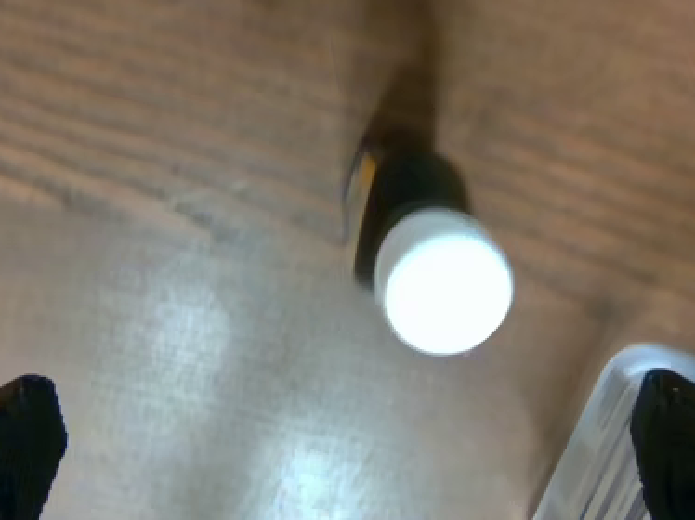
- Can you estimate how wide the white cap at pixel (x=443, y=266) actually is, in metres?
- About 0.03 metres
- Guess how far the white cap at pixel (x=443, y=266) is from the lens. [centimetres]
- About 14 centimetres
